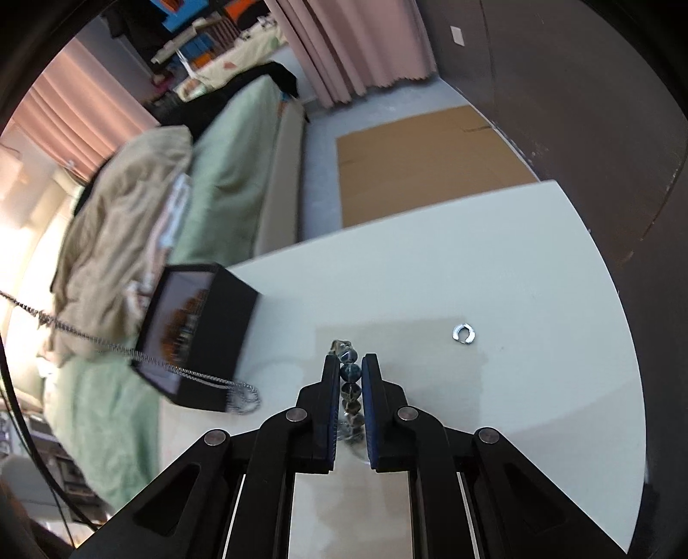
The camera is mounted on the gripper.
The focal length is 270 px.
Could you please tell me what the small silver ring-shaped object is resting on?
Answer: The small silver ring-shaped object is resting on the white table.
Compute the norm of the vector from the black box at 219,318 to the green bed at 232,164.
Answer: 48cm
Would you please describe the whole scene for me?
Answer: A black two-fingered gripper holds a string of shiny beads above a white table, with a small silver ring-shaped object and an open black box nearby. Behind the table is a bed with green bedding and a rumpled beige cover. Pinkish curtains, a flat brown sheet on the floor and a dark wall are also in view.
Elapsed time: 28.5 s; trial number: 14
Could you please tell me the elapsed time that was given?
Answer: 28.5 s
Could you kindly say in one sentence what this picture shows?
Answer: The picture shows a black gripper holding a beaded strand over a white table in a bedroom.
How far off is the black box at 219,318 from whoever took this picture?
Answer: 20cm
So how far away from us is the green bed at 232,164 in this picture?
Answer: 51cm
